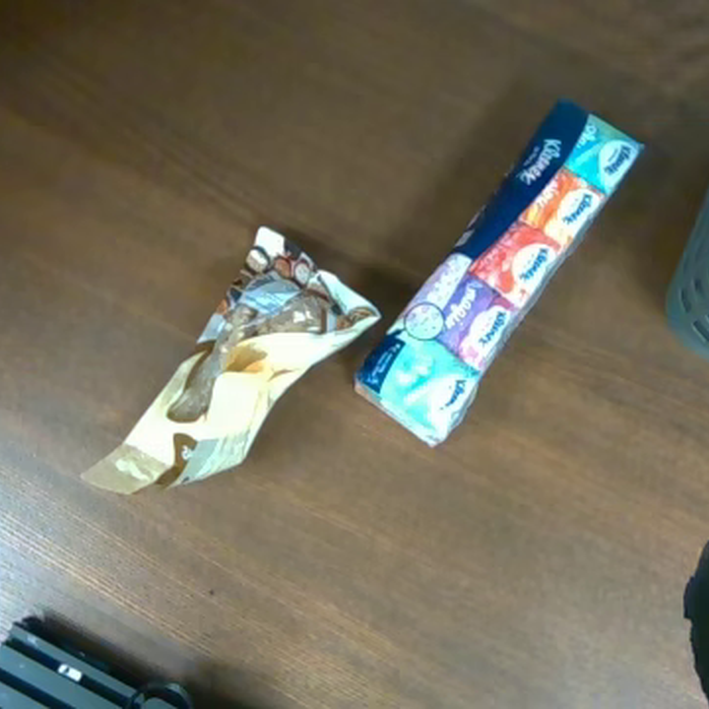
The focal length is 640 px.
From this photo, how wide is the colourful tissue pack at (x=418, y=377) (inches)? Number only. 2.6
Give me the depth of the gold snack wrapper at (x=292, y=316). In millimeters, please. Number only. 432
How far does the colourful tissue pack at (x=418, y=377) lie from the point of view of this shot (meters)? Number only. 0.419
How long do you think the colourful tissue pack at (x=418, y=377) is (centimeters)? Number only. 26.6
